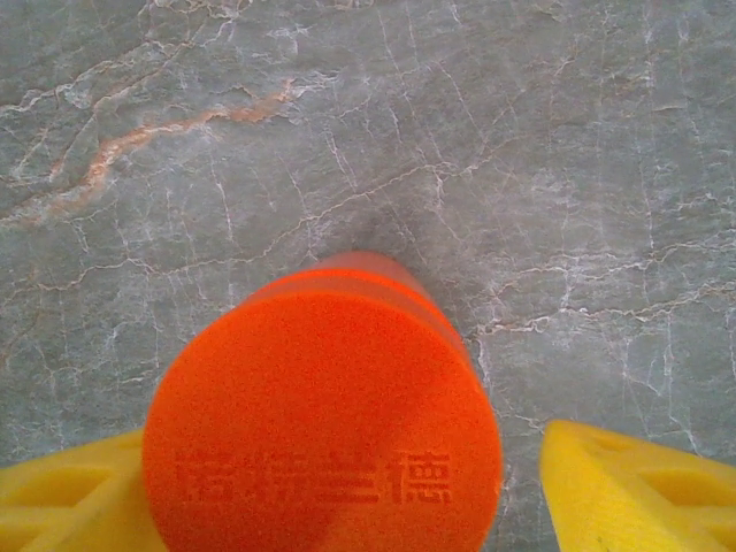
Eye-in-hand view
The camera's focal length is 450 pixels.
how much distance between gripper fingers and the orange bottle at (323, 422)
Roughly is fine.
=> The fingertips are 0.03m from the orange bottle at (323, 422).
